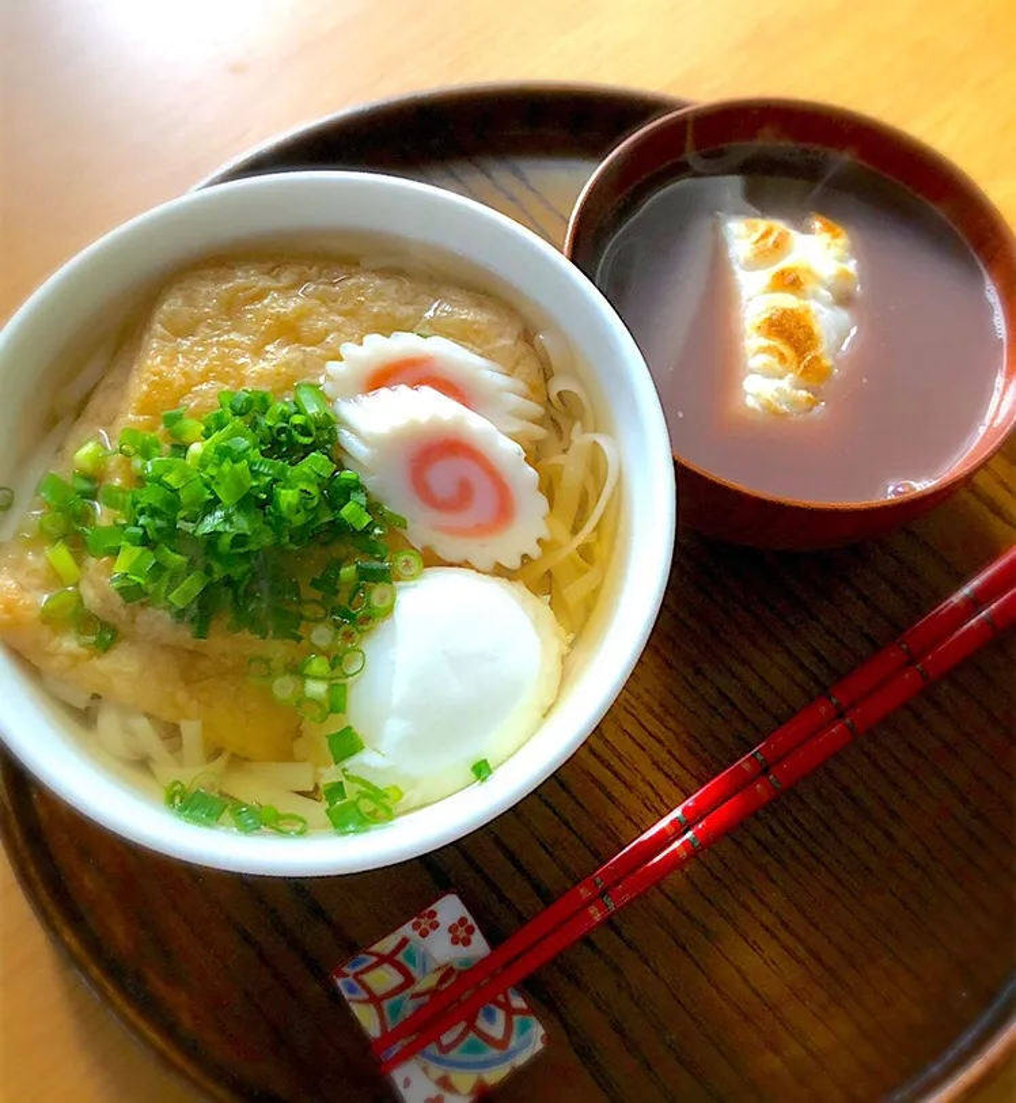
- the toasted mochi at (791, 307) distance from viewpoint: 404 mm
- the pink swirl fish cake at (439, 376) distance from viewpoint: 377 mm
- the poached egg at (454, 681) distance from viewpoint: 360 mm
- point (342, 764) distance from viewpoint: 360 mm
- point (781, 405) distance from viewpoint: 400 mm
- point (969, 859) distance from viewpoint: 384 mm
